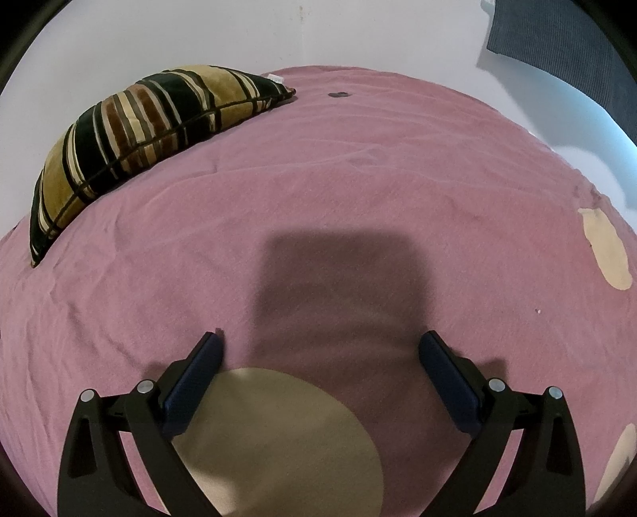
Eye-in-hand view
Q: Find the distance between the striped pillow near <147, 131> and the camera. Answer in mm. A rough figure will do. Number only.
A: 185
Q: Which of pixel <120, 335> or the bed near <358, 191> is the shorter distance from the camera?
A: pixel <120, 335>
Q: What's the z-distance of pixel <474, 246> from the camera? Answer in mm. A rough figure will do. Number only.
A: 117
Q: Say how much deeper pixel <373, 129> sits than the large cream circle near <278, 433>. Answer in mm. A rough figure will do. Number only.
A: 122
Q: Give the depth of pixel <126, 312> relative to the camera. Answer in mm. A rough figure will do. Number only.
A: 99
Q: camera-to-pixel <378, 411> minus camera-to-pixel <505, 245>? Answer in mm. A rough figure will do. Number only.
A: -40
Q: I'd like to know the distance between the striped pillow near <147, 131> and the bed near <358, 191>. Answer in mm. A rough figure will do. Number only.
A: 236
